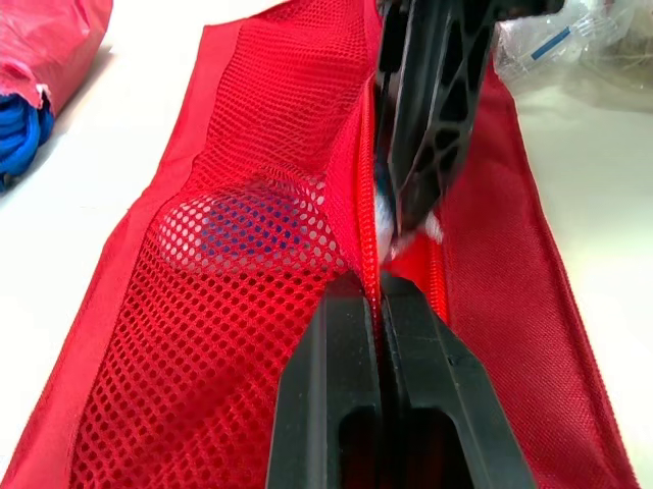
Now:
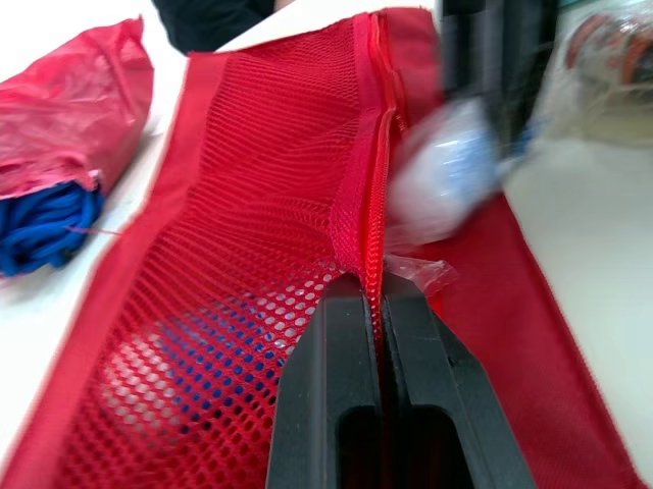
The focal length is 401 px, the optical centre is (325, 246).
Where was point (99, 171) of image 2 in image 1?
[46, 87]
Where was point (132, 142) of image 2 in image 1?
[87, 57]
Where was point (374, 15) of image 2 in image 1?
out of view
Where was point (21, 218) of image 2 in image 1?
out of view
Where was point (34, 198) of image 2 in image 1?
out of view
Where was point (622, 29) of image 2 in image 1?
out of view
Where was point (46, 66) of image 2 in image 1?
out of view
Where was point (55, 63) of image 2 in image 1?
out of view
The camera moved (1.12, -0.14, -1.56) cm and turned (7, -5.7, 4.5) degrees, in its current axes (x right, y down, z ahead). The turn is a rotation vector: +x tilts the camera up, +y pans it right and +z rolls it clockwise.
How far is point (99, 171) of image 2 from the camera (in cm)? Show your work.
In image 1: (46, 87)
Lens distortion: small
With the camera's turn undone = (46, 87) rotated by (-7, 5.7, -4.5) degrees = (101, 167)
Parallax in y = 167 - 171 = -4 px, too small to triangulate
Depth ≈ 37.0 cm
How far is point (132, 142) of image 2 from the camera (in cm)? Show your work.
In image 1: (87, 57)
Lens distortion: small
With the camera's turn undone = (87, 57) rotated by (-7, 5.7, -4.5) degrees = (136, 137)
Parallax in y = 137 - 142 = -5 px, too small to triangulate
Depth ≈ 42.1 cm
